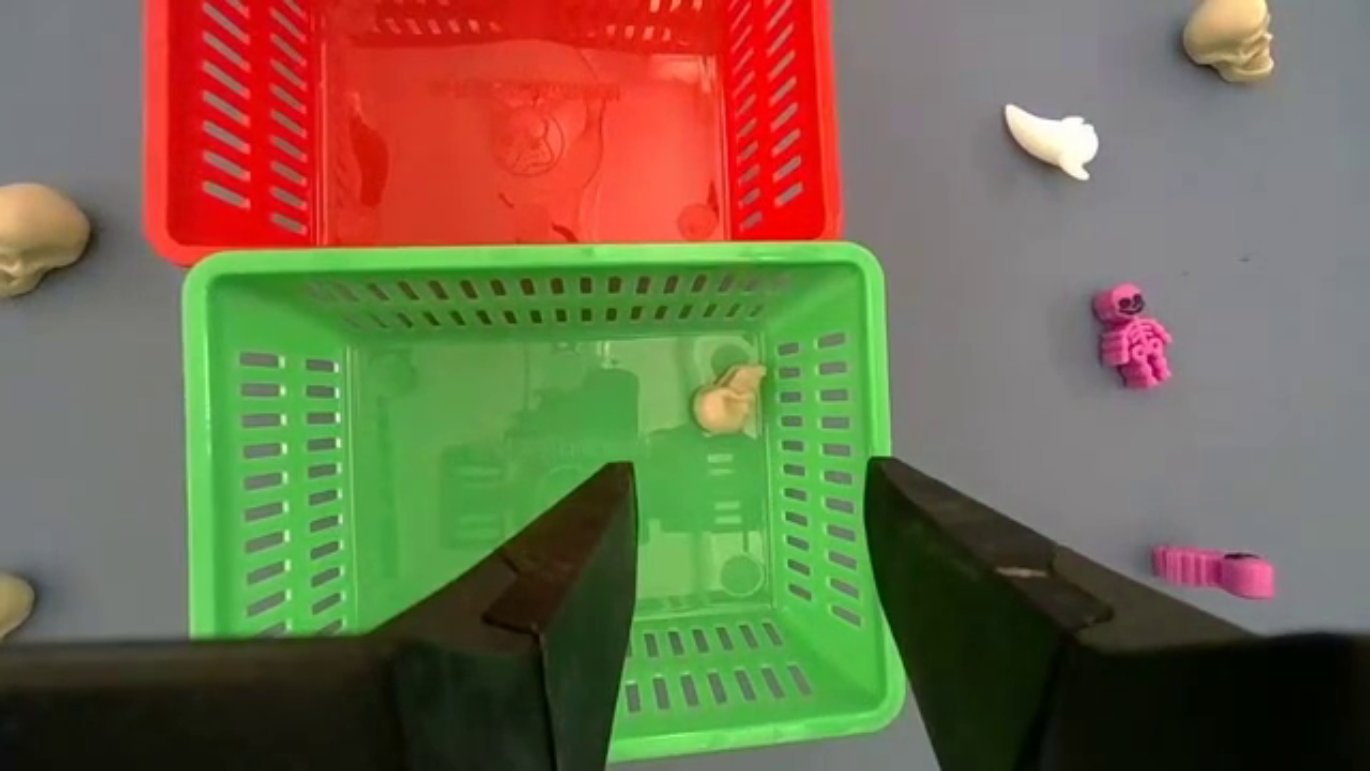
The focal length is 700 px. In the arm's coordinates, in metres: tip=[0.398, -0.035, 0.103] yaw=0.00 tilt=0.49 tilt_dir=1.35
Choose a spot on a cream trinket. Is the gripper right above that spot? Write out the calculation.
Cream trinket: pixel (728, 401)
Where the gripper would land: (676, 488)
Error right in the image ≈ 0.014 m
Error up in the image ≈ 0.025 m
Image right, in the arm's axes = (cos(yaw), sin(yaw)) = (cos(0.00), sin(0.00)) = (1.000, 0.000)
Image up, in the arm's axes = (-sin(yaw), cos(yaw)) = (0.000, 1.000)
Move = error right × image right + error up × image up = 0.014 × (1.000, 0.000) + 0.025 × (0.000, 1.000) = (0.014, 0.025) m
Target = tip + move = (0.398, -0.035) + (0.014, 0.025) = (0.412, -0.010) m
Length of the move = √(0.014² + 0.025²) = 0.029 m
Lined up (within 0.02 m)? 0.029 ≥ 0.02, so no
